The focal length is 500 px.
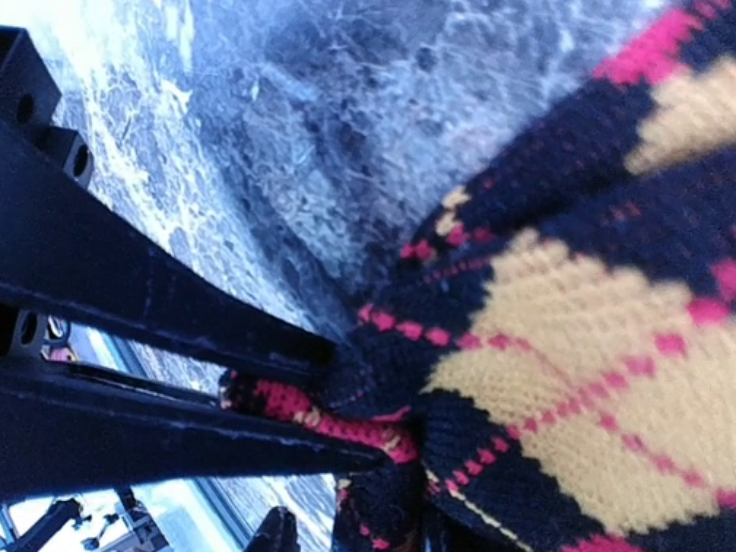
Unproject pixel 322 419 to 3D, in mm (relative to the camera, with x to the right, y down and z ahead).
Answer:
(-7, 22, 74)

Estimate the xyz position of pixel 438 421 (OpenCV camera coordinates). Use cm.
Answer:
(1.1, 2.1, 7.2)

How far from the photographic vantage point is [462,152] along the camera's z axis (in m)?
0.063

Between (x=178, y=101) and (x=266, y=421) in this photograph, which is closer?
(x=266, y=421)

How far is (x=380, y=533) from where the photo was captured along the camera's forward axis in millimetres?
78

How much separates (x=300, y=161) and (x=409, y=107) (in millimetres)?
29

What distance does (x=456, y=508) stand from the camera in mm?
74

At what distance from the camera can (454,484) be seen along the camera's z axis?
0.072 m

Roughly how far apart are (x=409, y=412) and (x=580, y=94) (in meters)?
0.051

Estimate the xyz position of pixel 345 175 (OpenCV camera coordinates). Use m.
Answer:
(-0.004, -0.016, 0.081)

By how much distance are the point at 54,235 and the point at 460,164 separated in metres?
0.052

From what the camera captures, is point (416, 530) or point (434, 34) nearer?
point (434, 34)

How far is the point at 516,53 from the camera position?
5.3 centimetres

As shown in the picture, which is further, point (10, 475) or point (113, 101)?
point (113, 101)

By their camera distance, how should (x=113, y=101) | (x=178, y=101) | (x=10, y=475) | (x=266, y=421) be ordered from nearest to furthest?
1. (x=10, y=475)
2. (x=266, y=421)
3. (x=178, y=101)
4. (x=113, y=101)

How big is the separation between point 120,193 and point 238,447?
0.153 metres

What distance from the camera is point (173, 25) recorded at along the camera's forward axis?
0.352 feet

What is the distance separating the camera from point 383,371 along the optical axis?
68 mm

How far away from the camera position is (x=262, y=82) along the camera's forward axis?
0.293 feet

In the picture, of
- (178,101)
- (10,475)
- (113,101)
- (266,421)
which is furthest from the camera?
(113,101)

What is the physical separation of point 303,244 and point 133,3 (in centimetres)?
9.5

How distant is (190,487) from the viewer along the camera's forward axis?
0.885 feet

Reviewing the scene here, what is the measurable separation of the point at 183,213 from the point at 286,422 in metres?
0.089
